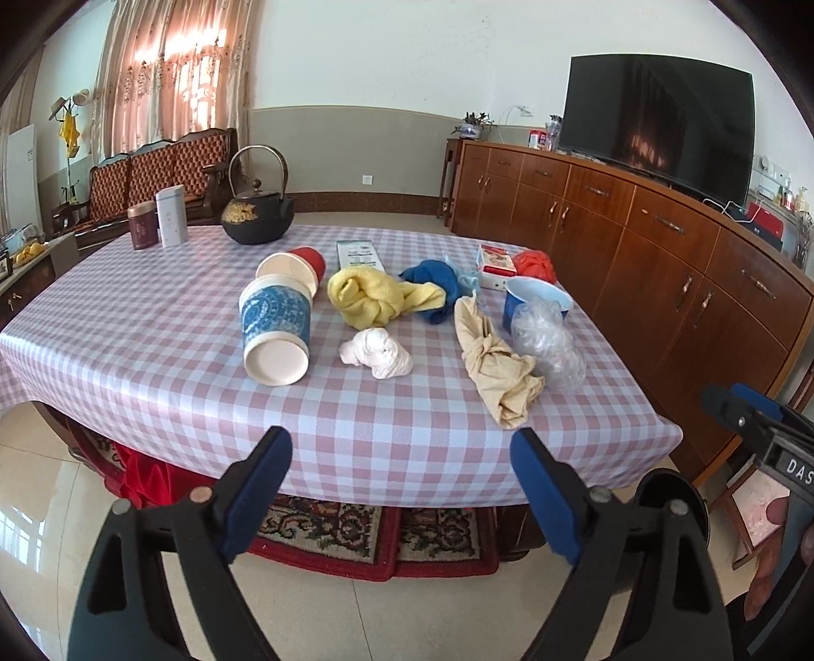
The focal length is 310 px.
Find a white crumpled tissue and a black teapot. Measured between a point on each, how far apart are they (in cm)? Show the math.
White crumpled tissue: pixel (379, 354), depth ~ 25.3 cm
Black teapot: pixel (257, 214), depth ~ 47.7 cm
Offset in the image plane ~ 33.7 cm
Depth offset = 47.7 - 25.3 = 22.4 cm
Distance = sqrt(offset in the image plane**2 + depth offset**2) = sqrt(33.7**2 + 22.4**2) = 40.5 cm
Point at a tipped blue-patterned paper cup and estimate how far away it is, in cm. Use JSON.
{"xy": [274, 331], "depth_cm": 22.2}
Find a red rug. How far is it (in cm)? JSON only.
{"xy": [356, 539], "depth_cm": 44.5}
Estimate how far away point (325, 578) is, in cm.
46.1
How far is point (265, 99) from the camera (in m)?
1.78
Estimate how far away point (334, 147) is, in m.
2.19
